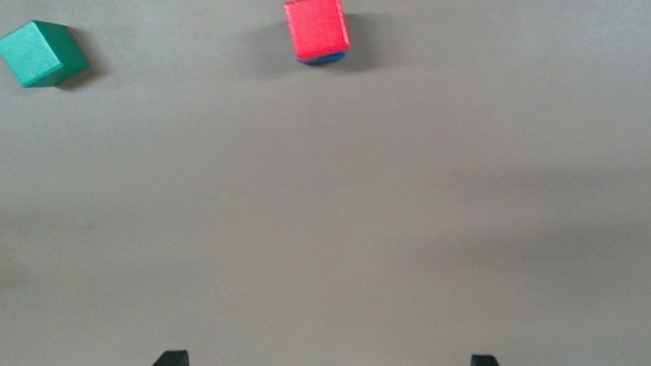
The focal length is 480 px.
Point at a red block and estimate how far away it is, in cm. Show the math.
Location: (315, 25)
Edges: (291, 36), (346, 22)
Span in the image = √((346 - 291)² + (36 - 22)²) = 57 px
Actual span ≈ 5.1 cm
Depth = focal length × actual span / span in the image = 480 × 5.1 / 57 = 42.9 cm
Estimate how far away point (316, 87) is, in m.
0.530
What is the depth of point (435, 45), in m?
0.523
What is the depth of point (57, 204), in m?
0.556
